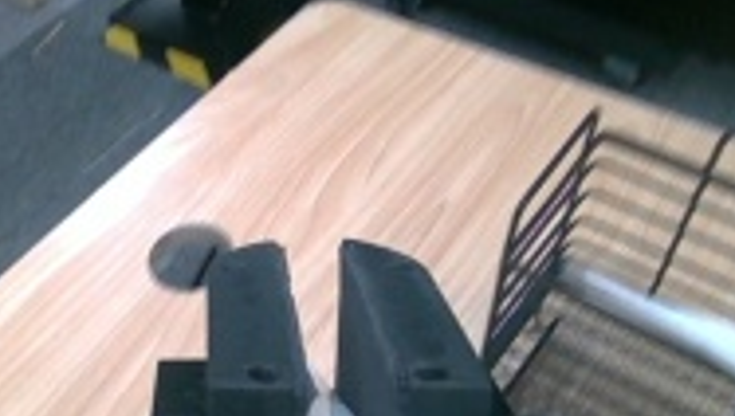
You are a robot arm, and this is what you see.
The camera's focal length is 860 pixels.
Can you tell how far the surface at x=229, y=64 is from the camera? Somewhere near 59.8 inches.
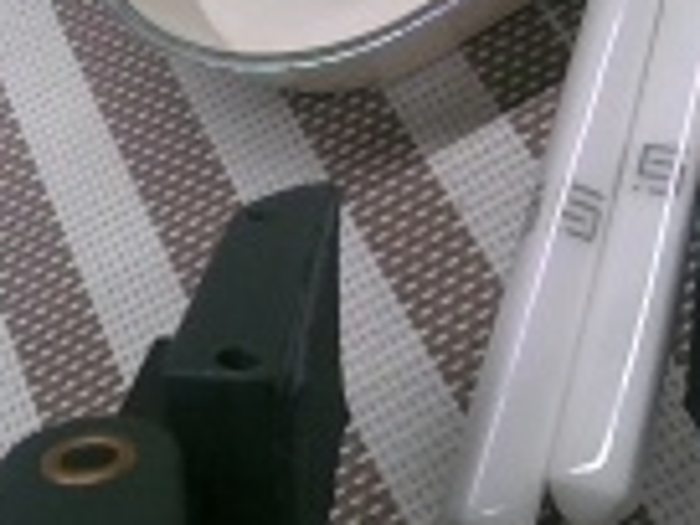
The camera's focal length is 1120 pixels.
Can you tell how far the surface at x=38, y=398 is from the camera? Somewhere near 5.5 inches.
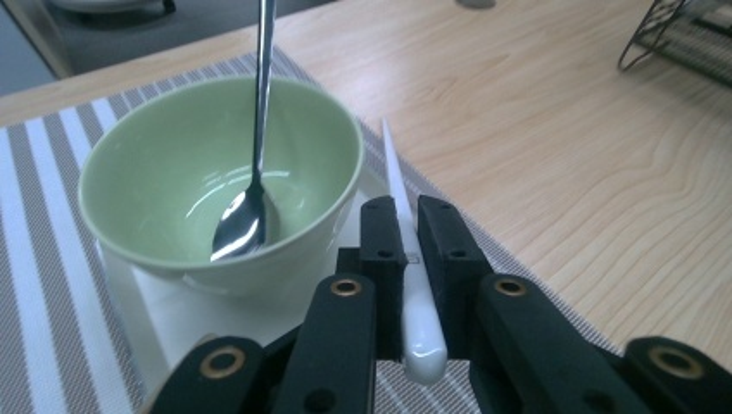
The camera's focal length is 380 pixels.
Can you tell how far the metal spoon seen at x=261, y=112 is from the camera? Somewhere near 7.9 inches.
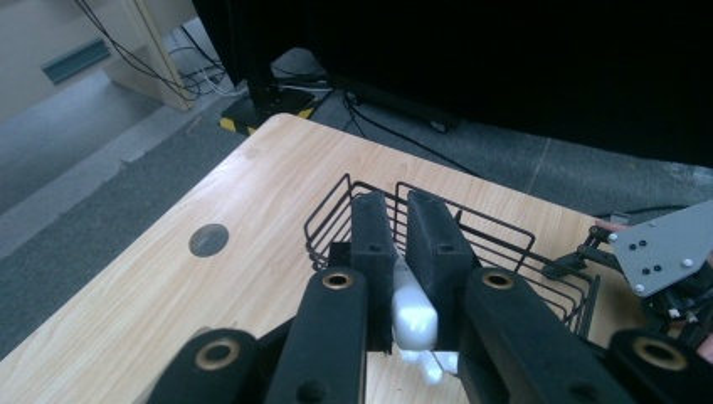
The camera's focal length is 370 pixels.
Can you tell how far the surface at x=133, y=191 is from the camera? Somewhere near 52.8 inches.
